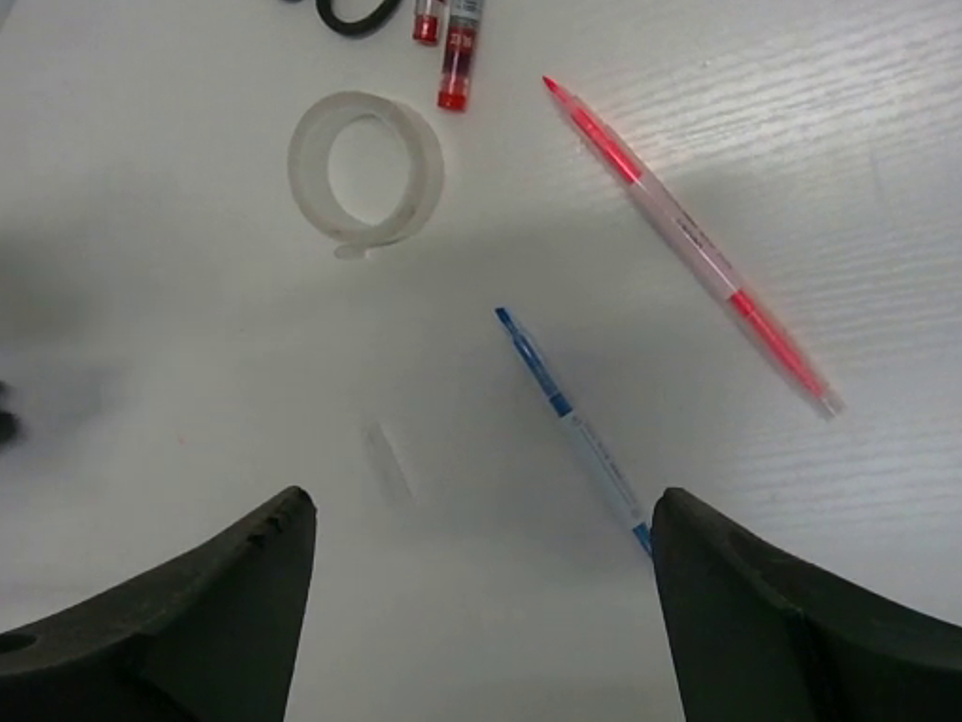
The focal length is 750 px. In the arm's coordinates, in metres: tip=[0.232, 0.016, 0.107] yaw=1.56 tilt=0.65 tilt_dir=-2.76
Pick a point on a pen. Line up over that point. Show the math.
Pen: at (673, 222)
Spot straight below the gripper: (579, 369)
Offset right in the image ≈ 0.030 m
Offset up in the image ≈ 0.051 m
Image right, in the arm's axes = (cos(yaw), sin(yaw)) = (cos(1.56), sin(1.56)) = (0.011, 1.000)
Image up, in the arm's axes = (-sin(yaw), cos(yaw)) = (-1.000, 0.011)
Move = offset right × image right + offset up × image up = 0.030 × (0.011, 1.000) + 0.051 × (-1.000, 0.011) = (-0.051, 0.031) m
Target = tip + move = (0.232, 0.016) + (-0.051, 0.031) = (0.181, 0.047) m
Distance to move = √((-0.051)² + 0.031²) = 0.060 m
Lined up already (within 0.02 m)? 0.060 ≥ 0.02, so no
